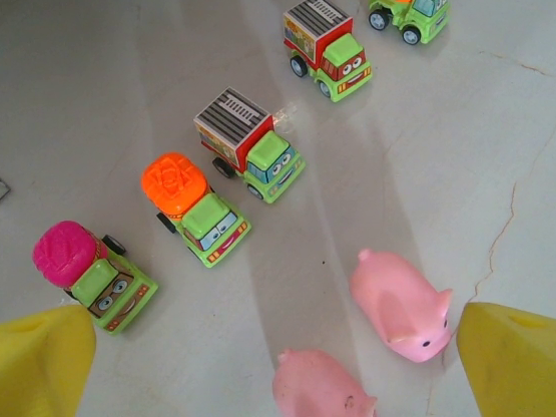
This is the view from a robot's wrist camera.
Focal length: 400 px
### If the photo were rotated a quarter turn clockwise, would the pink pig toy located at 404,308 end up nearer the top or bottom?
Bottom.

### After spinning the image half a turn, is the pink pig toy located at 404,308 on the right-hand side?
No.

